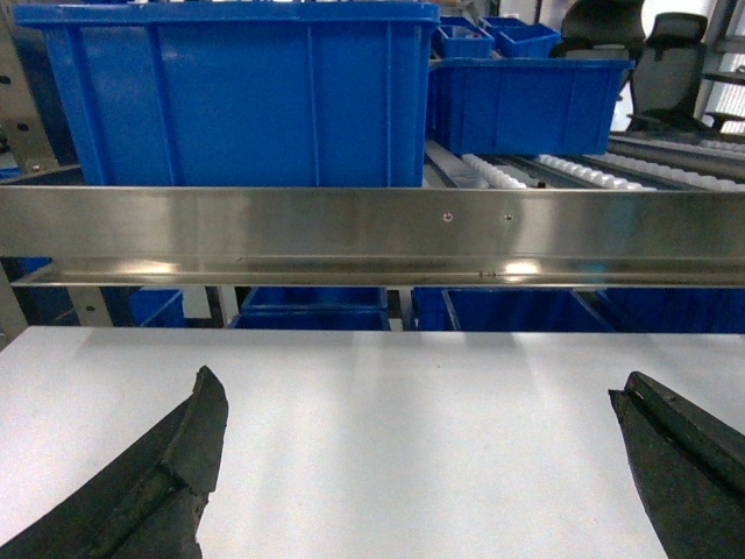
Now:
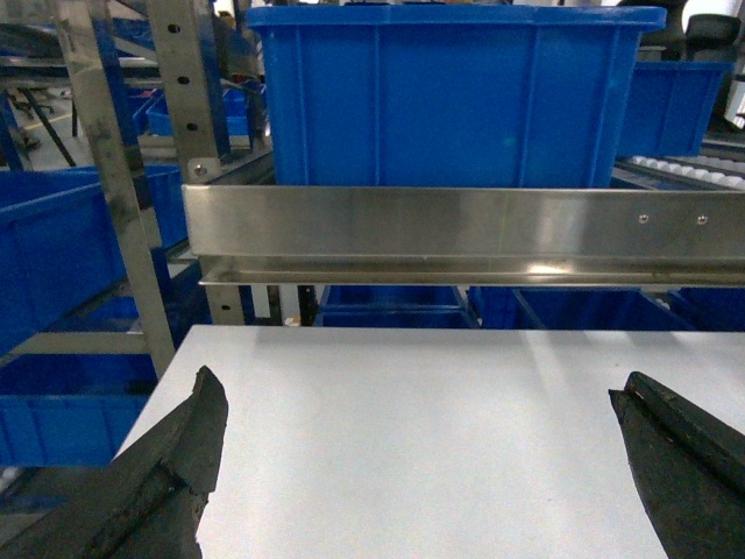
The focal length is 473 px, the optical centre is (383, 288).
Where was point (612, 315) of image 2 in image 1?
[544, 314]
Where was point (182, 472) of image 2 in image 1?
on the gripper
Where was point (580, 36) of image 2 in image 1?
[354, 32]
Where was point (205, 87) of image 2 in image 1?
[29, 87]
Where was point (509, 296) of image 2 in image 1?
[439, 296]
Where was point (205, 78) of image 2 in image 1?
[27, 78]
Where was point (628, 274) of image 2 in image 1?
[445, 273]
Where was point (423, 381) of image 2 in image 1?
[235, 382]
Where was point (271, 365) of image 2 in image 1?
[90, 366]
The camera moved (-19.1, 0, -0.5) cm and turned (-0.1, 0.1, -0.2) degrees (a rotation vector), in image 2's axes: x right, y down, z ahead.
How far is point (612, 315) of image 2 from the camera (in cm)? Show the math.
Same point in image 1: (544, 314)
Lens distortion: small
Corrected for the turn = (544, 314) rotated by (0.1, -0.1, 0.2) degrees = (543, 314)
Disparity in x = 543 - 612 = -69 px
Pixels from centre = 543 - 383 = 160 px
Depth = (focal length * move right - pixels from centre * move ahead) / disparity = (473 * (-19.1) - 160 * (-0.5)) / (-69) = (-9034.3 - (-80)) / (-69) = -8954.3 / (-69) = 129.8 cm
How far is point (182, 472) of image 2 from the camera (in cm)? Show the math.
Same point in image 1: it moves with the camera, so can't triangulate
Depth: about 7.9 cm
